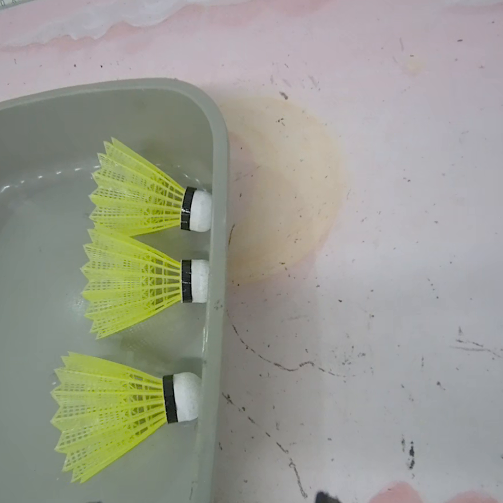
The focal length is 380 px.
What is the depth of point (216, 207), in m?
0.201
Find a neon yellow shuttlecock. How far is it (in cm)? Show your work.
Pixel: (144, 203)
Edges: (93, 174), (191, 230)
Size in the image = √((191 - 93)² + (230 - 174)²) = 113 px
Real size ≈ 6.9 cm
Distance = focal length · real size / size in the image = 380 · 6.9 / 113 = 23.2 cm
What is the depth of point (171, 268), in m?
0.235
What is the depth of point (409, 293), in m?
0.222
